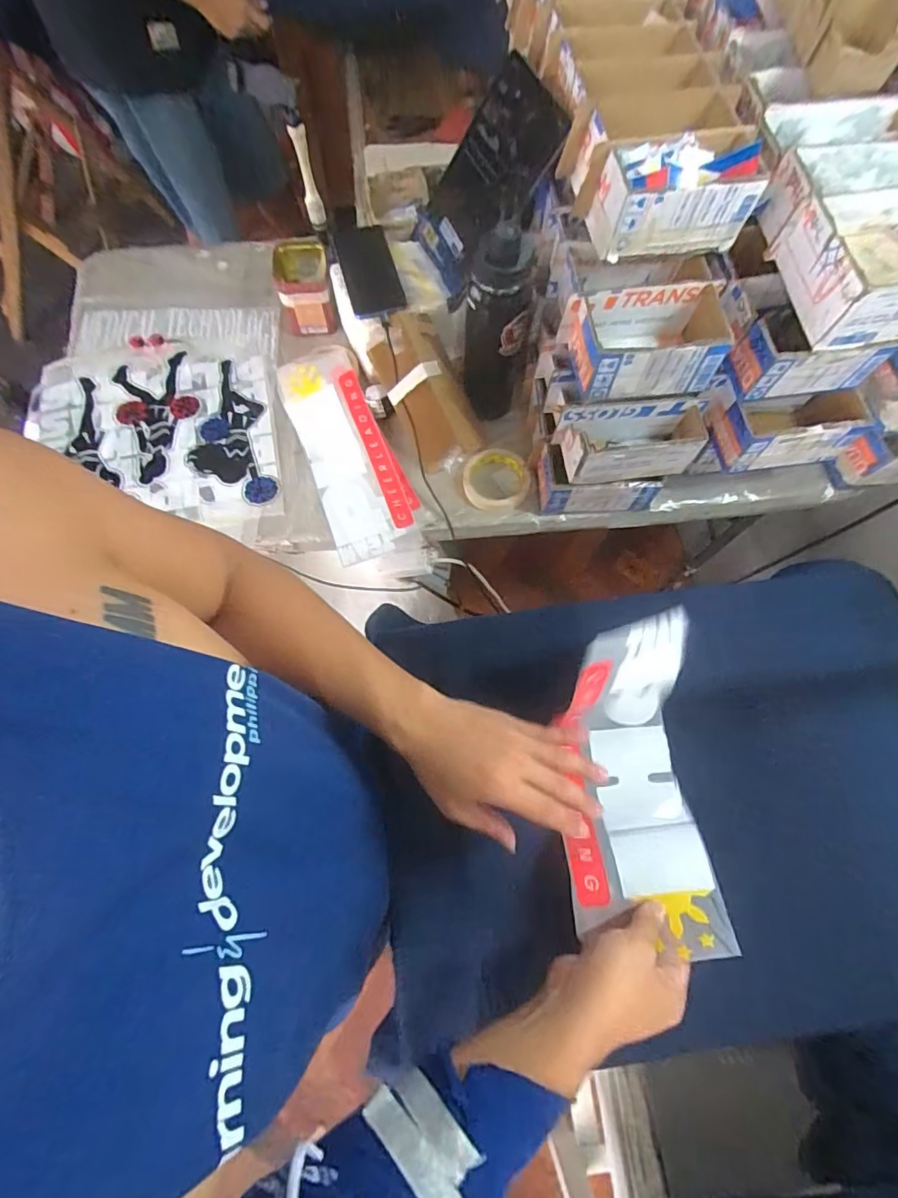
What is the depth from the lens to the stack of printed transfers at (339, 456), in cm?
77.3
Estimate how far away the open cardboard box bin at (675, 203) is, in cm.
56.6
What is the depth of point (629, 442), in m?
0.617
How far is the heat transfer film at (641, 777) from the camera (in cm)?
47.2
